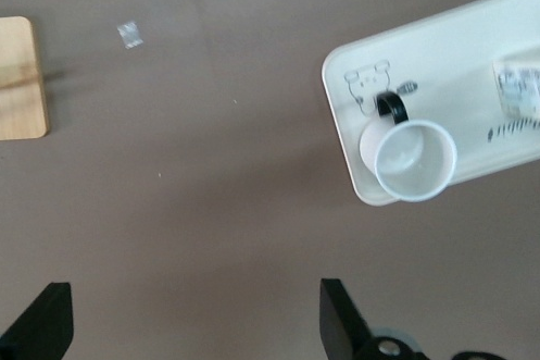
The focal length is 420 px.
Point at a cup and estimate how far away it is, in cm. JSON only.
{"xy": [411, 161], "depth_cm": 56.6}
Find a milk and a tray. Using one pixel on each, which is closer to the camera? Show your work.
Milk: pixel (530, 87), depth ≈ 48.3 cm
Tray: pixel (462, 39), depth ≈ 53.1 cm
Comparison: 48.3 < 53.1
Answer: milk
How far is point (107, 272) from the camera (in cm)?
61.3
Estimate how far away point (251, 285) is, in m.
0.61
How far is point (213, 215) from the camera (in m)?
0.59
